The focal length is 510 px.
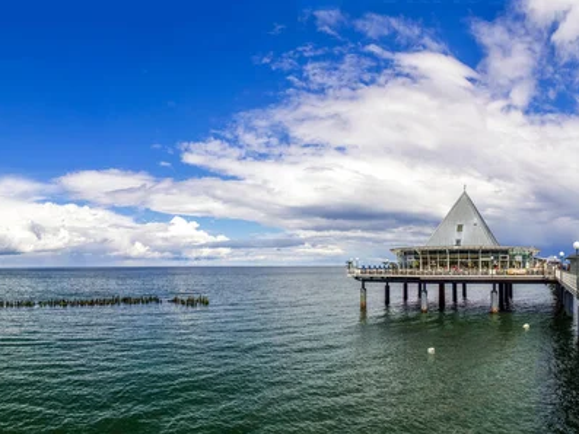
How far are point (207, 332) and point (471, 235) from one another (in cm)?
3937

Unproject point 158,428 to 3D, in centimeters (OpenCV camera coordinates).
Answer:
(-498, 808, 1964)

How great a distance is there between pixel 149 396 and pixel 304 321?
25.8 meters

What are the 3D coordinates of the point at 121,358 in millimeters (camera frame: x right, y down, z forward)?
(-10344, 8805, 32020)

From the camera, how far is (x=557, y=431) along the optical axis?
18401 millimetres

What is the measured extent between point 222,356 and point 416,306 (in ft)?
112

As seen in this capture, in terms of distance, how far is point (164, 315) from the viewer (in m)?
55.1

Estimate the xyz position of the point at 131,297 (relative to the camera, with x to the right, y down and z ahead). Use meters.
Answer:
(-22.69, 11.72, 74.75)

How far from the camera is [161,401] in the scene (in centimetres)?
2294

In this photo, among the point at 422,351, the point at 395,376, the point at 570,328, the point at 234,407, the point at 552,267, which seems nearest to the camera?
the point at 234,407

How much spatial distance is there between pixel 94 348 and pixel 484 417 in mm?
26292

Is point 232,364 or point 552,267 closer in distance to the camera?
point 232,364

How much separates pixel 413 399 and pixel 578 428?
643 centimetres

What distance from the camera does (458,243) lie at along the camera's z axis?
2588 inches

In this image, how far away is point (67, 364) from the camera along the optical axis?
30.6 m

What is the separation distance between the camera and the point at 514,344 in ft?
114

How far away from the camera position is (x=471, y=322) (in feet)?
150

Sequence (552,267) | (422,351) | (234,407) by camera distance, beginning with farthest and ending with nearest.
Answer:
1. (552,267)
2. (422,351)
3. (234,407)

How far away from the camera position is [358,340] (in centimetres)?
3765

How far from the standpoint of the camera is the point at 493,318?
4822 cm

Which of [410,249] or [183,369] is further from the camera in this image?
[410,249]

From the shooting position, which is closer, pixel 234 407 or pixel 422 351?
pixel 234 407

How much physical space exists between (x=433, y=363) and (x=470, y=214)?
43.0 m
